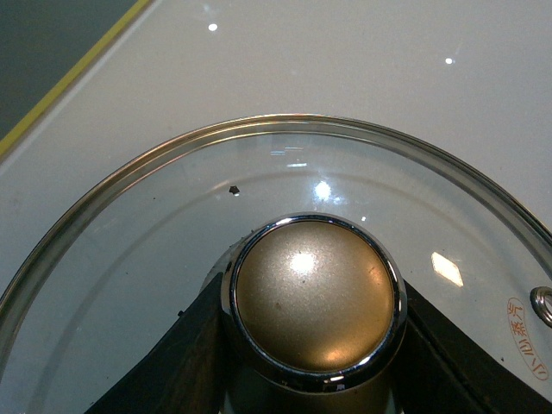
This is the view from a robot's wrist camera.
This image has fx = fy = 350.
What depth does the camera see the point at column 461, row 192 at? 17.0 cm
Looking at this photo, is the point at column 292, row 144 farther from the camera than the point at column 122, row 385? Yes
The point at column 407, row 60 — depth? 26.3 cm
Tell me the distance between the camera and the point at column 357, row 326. 7.3 cm
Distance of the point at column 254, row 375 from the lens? 7.4 cm
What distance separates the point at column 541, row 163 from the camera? 20.7 cm
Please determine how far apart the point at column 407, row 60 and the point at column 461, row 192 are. 14.2 cm
